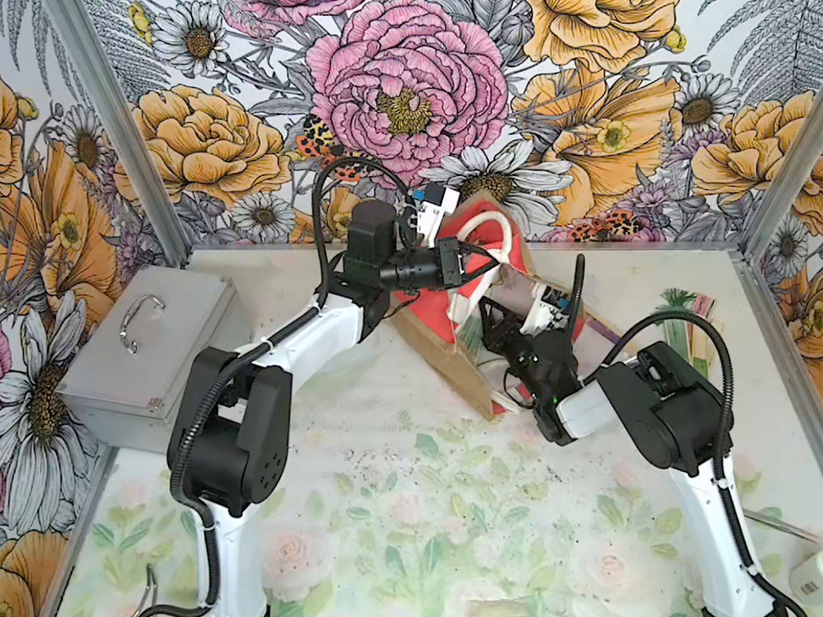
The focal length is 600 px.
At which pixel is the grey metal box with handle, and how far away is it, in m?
(176, 317), 0.924 m
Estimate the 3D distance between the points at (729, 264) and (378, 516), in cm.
85.1
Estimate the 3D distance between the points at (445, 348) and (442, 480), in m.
0.22
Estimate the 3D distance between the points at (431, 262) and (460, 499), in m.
0.36
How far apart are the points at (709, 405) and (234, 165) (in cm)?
91.1
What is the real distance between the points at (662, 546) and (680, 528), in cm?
4.0
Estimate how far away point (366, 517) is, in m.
0.88
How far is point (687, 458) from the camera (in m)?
0.62
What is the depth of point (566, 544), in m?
0.86
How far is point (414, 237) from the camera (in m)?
0.82
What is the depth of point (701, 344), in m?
1.06
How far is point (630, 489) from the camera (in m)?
0.91
